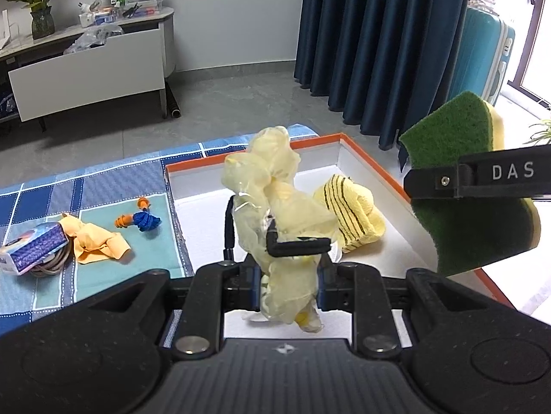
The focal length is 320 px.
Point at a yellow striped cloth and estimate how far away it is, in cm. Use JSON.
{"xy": [351, 214], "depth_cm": 29.6}
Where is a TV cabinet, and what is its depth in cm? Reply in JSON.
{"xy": [88, 73], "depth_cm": 91.7}
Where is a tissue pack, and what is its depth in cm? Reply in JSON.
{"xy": [30, 255], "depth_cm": 21.6}
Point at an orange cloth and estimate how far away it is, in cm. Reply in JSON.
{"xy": [95, 240], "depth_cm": 27.2}
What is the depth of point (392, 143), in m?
1.206
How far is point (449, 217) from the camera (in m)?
0.160
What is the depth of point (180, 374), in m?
0.050
